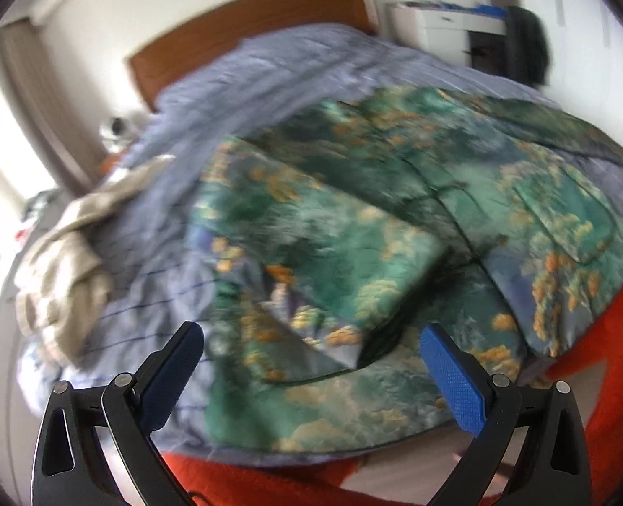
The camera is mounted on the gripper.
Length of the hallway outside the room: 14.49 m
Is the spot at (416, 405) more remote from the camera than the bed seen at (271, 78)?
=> No
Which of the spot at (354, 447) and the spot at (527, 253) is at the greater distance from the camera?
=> spot at (527, 253)
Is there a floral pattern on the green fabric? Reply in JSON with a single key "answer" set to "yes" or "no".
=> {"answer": "yes"}
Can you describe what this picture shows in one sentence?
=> A two-fingered gripper is held in front of a bed with a bluish-grey cover, on which a green floral garment is spread out with one sleeve folded across it.
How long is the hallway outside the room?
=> 14.49 m
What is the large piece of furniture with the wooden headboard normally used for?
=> Sleeping or resting
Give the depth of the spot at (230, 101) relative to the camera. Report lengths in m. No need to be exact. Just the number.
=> 0.86
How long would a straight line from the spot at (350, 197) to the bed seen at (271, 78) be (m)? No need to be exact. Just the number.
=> 1.04
